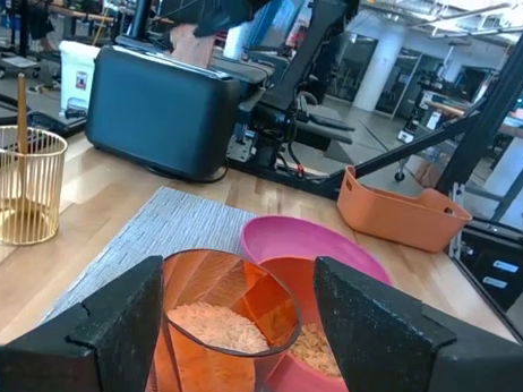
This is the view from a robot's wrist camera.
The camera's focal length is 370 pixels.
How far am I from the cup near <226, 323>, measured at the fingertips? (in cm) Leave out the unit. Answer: 14.6
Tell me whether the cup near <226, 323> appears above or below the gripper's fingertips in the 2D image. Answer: below
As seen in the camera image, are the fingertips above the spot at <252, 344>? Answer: yes
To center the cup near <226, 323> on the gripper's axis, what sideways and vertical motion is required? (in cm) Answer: right 0.3, down 10.0
